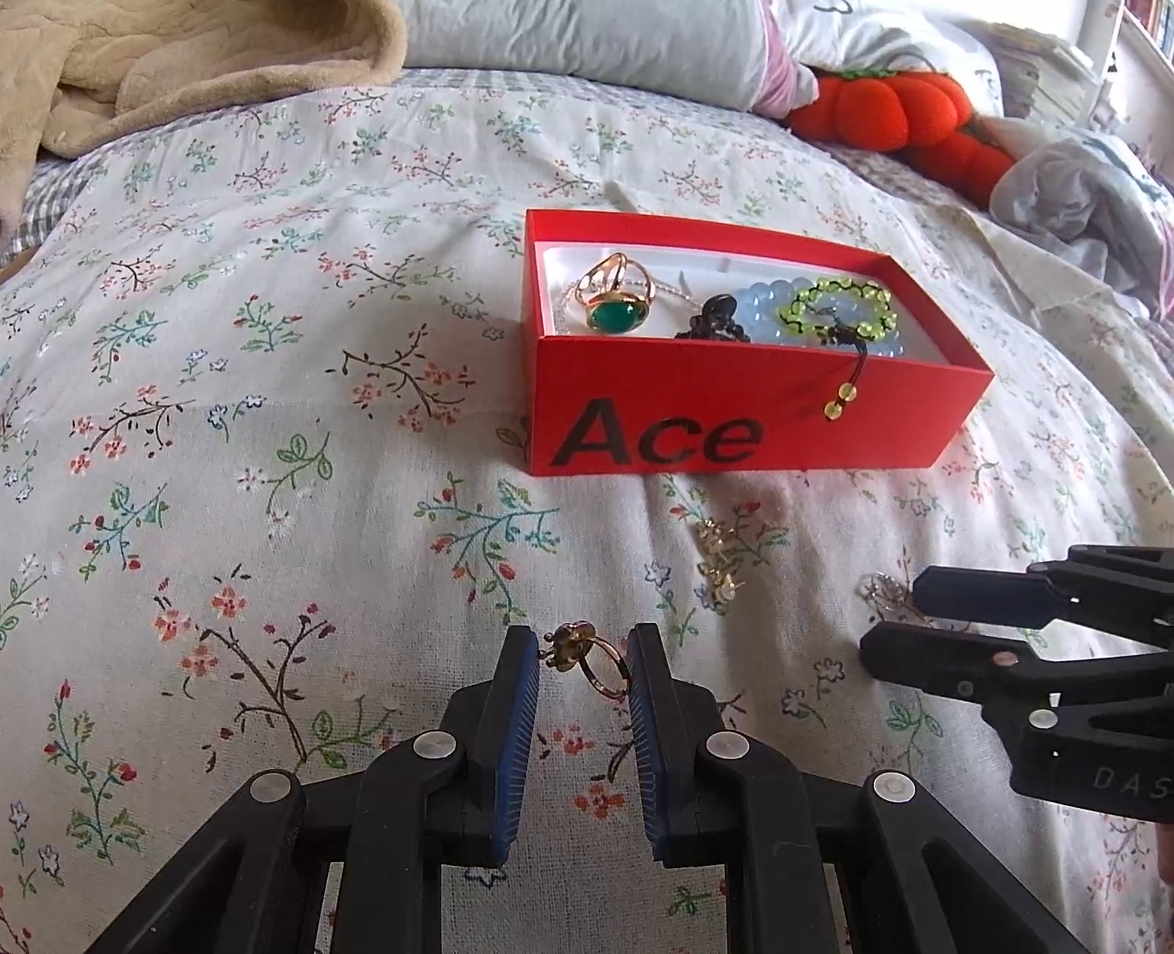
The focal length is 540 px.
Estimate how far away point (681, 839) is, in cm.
6.4
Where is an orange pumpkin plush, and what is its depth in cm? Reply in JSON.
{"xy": [878, 111], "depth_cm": 59.6}
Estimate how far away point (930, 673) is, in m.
0.12
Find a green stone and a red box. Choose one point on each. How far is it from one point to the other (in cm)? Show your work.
Green stone: pixel (609, 316), depth ~ 17.7 cm
Red box: pixel (613, 402), depth ~ 16.3 cm
Offset across the image ~ 3.3 cm
Depth offset = 17.7 - 16.3 = 1.4 cm
Distance = sqrt(offset across the image**2 + depth offset**2) = sqrt(3.3**2 + 1.4**2) = 3.6 cm
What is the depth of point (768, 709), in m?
0.14
